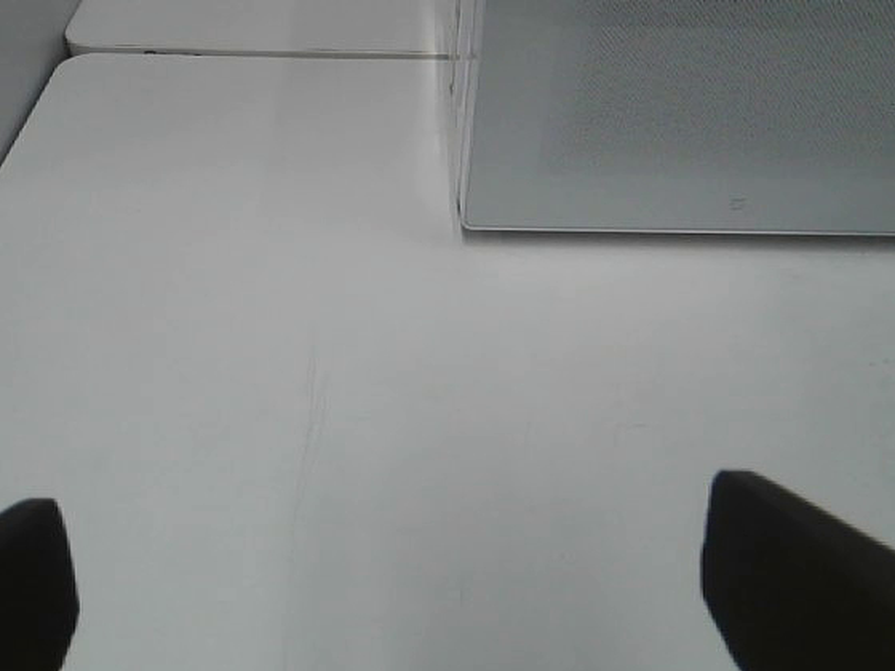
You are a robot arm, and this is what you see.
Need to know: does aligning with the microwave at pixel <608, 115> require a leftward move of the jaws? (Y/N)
N
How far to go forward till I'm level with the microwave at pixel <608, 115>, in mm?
381 millimetres
